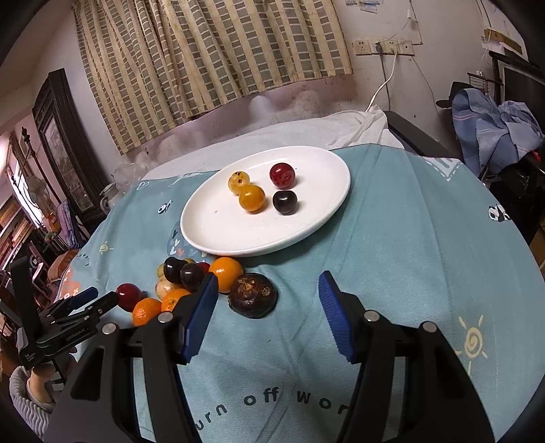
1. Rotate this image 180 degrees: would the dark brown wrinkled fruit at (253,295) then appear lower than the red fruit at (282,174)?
No
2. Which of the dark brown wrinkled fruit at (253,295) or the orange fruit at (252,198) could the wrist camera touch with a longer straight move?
The orange fruit
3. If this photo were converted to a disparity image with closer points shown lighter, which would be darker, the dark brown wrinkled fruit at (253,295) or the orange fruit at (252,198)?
The orange fruit
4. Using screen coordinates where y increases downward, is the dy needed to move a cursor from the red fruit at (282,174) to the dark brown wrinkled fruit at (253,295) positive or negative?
Positive
